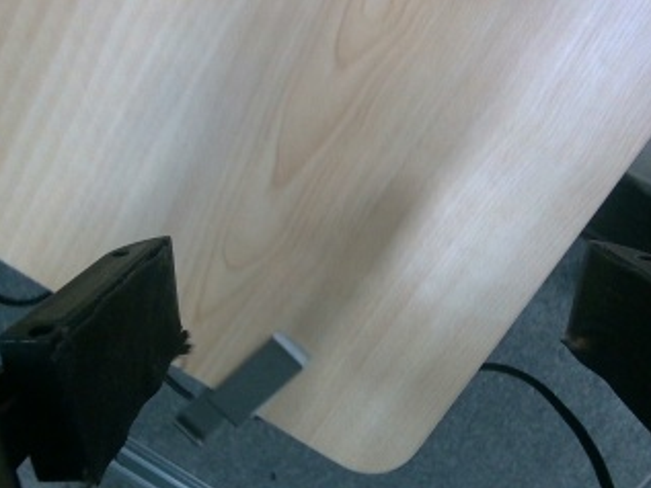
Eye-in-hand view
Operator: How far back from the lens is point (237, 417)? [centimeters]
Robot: 20.7 centimeters
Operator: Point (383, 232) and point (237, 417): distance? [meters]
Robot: 0.109 meters
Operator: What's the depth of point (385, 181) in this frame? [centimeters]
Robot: 18.7 centimeters
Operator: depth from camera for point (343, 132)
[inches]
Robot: 7.3 inches
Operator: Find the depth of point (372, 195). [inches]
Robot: 7.4 inches
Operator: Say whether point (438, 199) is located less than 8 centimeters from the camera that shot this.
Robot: No
